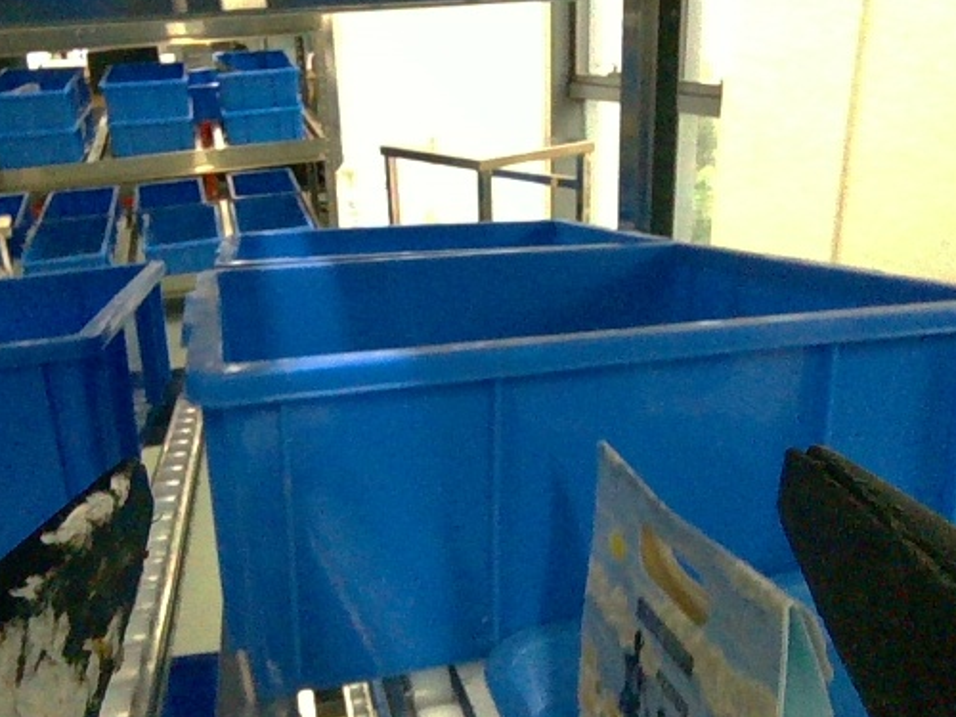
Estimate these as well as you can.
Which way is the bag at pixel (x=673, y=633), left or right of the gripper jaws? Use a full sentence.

In the photo, the bag at pixel (x=673, y=633) is found to the right of the gripper.

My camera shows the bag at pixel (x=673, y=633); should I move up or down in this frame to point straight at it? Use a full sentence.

In the camera picture, the jaws need to travel toward the bag at pixel (x=673, y=633) by going down.

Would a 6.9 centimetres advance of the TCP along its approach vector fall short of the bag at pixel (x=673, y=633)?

yes

